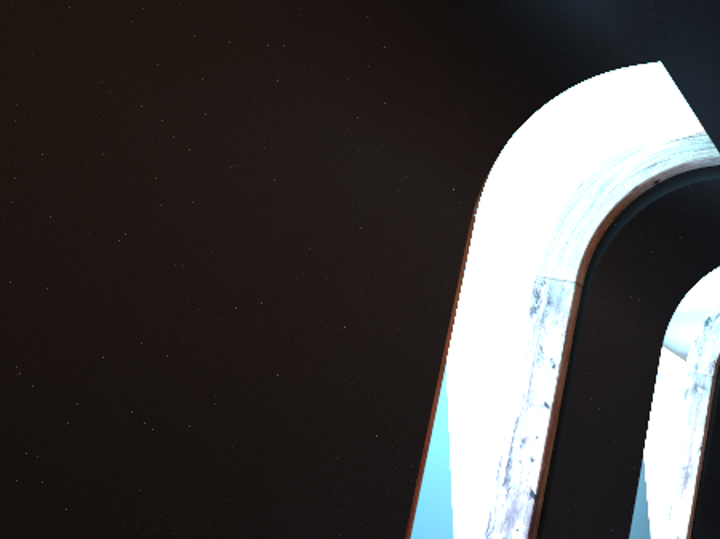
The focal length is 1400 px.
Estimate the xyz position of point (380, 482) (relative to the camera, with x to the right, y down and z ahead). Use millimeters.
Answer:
(60, 604, 4128)

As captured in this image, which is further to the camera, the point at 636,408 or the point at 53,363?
the point at 636,408

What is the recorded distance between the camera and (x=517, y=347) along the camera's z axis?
9.32 metres

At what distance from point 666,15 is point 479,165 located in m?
0.79

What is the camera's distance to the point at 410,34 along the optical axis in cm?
362

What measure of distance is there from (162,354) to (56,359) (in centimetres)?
35

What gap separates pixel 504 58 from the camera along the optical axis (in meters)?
4.03

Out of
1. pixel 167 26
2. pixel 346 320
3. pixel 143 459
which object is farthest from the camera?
pixel 346 320

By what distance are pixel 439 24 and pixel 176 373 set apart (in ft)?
4.03

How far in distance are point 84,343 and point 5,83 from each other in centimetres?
57

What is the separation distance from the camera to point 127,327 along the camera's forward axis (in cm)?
285

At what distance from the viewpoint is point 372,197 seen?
3.78m

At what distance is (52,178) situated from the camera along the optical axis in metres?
2.55

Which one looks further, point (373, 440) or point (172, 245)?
point (373, 440)

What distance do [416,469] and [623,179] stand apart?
6.20ft

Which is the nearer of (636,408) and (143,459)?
(143,459)

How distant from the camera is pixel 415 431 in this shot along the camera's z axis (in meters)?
4.31

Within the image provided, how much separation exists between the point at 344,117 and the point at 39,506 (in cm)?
131

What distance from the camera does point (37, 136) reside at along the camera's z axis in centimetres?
250

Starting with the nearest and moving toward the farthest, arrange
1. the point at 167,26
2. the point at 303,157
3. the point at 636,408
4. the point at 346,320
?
1. the point at 167,26
2. the point at 303,157
3. the point at 346,320
4. the point at 636,408

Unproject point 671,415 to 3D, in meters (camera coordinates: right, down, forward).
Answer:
(3.03, 1.41, 13.78)

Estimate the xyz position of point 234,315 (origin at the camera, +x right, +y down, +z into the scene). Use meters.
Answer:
(-0.28, 0.10, 3.22)

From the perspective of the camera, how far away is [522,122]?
4441 millimetres
